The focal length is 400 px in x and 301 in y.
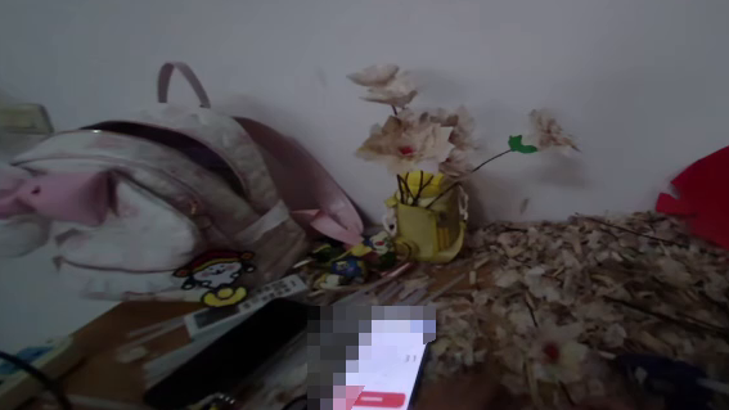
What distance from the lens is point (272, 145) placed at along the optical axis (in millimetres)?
714

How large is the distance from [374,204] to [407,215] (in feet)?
0.443

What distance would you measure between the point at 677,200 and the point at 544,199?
0.650ft

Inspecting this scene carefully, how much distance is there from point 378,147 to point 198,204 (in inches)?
10.49

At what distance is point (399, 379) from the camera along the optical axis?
45.4 cm

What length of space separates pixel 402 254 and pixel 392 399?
0.215 metres

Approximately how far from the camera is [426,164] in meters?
0.341

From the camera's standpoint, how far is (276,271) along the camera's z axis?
649mm

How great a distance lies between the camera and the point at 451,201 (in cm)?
59.9

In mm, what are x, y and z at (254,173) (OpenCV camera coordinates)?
(-138, -61, 609)

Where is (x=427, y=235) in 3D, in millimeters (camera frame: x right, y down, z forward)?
(89, 58, 601)

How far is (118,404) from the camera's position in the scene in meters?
0.514

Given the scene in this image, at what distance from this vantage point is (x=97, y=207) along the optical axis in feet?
1.655

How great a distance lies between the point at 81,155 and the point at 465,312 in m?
0.463

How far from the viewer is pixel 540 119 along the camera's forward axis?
420mm

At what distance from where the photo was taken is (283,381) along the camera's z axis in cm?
50.1

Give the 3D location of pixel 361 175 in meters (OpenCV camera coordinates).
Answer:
(-0.004, -0.064, 0.699)
